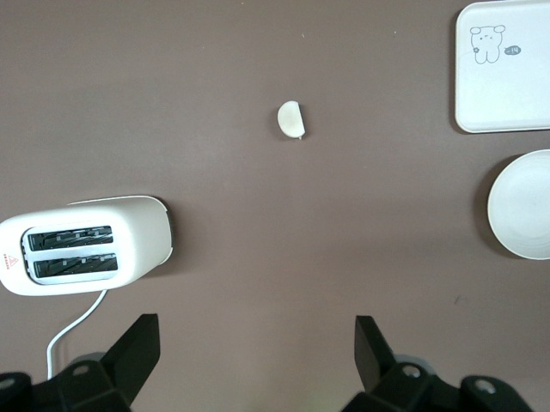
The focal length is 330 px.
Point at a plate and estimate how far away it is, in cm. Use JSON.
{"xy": [523, 204], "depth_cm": 61.6}
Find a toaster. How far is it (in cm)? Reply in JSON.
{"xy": [129, 246], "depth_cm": 48.7}
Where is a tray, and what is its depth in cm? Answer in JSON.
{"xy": [506, 78], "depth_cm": 59.4}
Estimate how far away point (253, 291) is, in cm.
65.4
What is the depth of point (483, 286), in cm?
64.1
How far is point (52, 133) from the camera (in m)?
0.630
